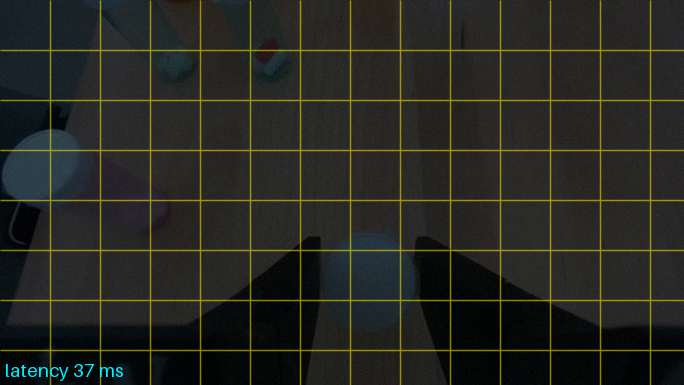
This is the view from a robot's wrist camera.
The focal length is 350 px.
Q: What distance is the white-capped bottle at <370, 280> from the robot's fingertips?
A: 1.4cm
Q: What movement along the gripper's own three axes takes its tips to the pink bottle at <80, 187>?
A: 10.2cm left / 1.5cm up / 1.6cm forward
